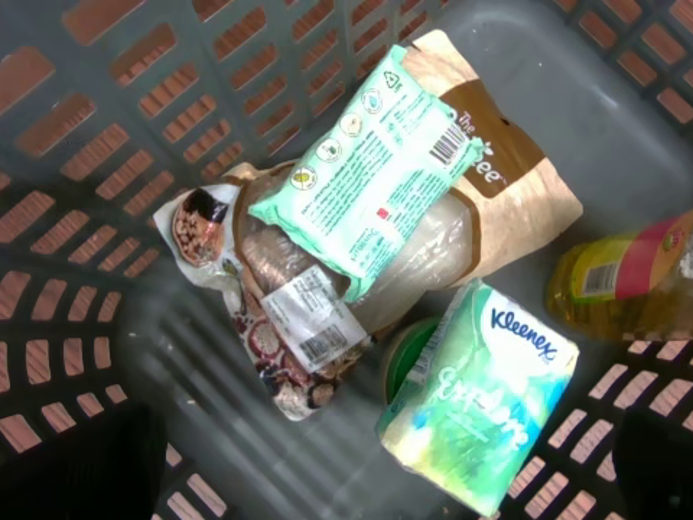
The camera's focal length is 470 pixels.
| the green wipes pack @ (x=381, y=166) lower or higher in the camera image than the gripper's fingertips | higher |
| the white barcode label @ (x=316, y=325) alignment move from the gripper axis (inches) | 1 to the left, 3 down |
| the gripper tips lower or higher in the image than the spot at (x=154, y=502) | higher |
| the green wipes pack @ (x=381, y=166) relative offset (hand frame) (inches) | 0 to the right, 0 up, 7 forward |
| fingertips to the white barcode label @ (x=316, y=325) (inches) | 6 |
